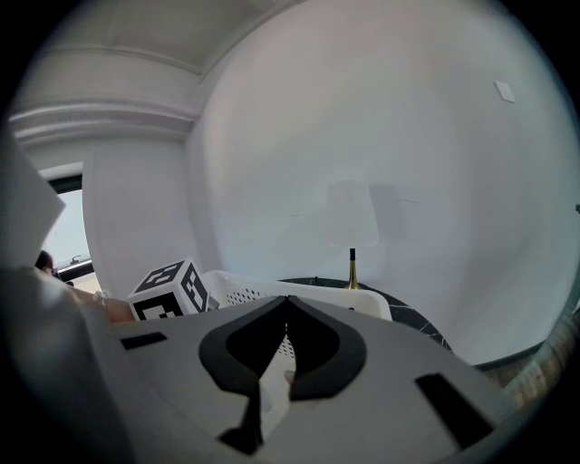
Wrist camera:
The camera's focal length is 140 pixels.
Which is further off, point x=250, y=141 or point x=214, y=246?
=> The farther one is point x=214, y=246.
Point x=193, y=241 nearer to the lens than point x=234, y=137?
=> No
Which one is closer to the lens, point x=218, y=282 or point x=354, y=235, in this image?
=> Pretty sure it's point x=218, y=282.
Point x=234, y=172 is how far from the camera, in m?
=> Around 0.754 m.
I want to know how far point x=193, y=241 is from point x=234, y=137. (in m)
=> About 1.171 m, straight-line.
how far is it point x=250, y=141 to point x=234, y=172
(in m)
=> Best guess: 0.210 m.
